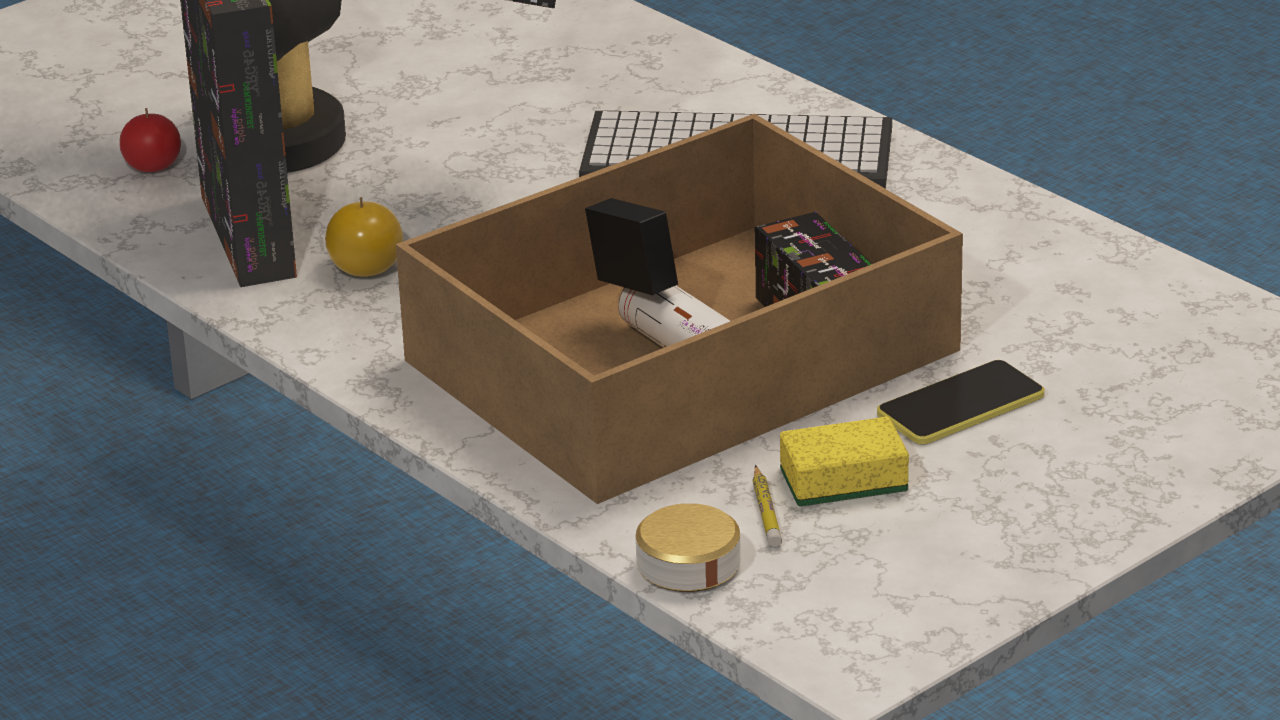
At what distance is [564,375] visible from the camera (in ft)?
9.38

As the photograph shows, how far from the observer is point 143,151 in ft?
11.12

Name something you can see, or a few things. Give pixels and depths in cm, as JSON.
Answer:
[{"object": "marker", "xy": [766, 508], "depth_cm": 285.2}, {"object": "box", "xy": [240, 134], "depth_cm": 314.0}]

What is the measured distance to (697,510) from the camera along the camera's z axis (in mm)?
2810

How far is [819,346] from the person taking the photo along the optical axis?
297.0 centimetres

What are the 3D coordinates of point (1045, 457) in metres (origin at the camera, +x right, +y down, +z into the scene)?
(0.345, 0.083, 2.927)

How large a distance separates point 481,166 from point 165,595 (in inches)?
44.86

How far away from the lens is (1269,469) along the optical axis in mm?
2901

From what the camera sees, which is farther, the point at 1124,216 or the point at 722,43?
the point at 1124,216

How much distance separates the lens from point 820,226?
122.74 inches

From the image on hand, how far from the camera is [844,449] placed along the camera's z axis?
287.7cm

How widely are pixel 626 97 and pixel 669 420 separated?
715mm

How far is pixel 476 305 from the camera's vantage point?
116.02 inches

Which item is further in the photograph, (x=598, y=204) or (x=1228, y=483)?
(x=598, y=204)

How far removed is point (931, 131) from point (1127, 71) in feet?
1.25

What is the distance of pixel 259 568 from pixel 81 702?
0.34 m

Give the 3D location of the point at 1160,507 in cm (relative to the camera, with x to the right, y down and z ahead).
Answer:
(43.3, 12.3, 285.6)
